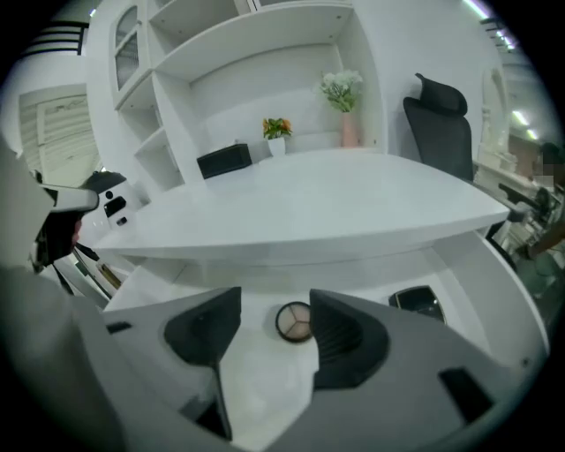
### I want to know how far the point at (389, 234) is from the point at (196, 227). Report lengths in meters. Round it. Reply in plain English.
Around 0.17 meters, point to point.

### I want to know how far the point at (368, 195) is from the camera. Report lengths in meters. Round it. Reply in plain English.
Somewhere near 0.11 meters.

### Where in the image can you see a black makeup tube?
The camera can't see the black makeup tube from here.

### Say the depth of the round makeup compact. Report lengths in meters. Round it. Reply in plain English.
About 0.13 meters.

